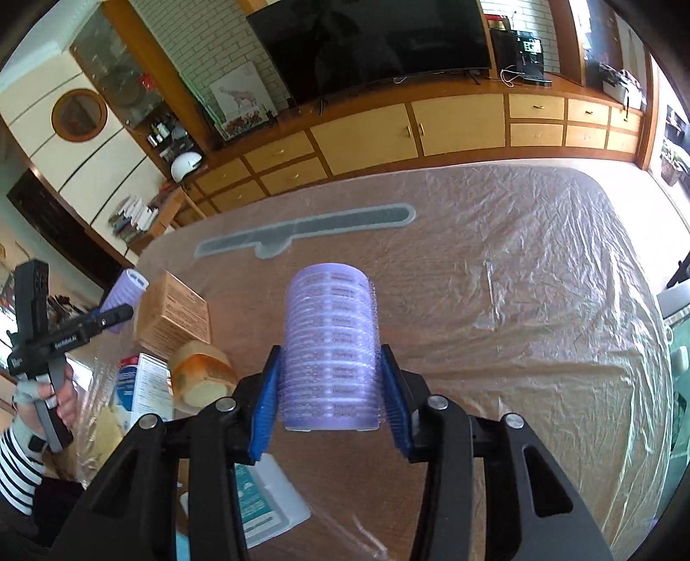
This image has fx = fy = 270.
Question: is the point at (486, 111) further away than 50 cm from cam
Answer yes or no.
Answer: Yes.

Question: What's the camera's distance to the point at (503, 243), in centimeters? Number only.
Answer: 15.9

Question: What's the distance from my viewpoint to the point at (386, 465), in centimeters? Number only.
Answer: 11.8

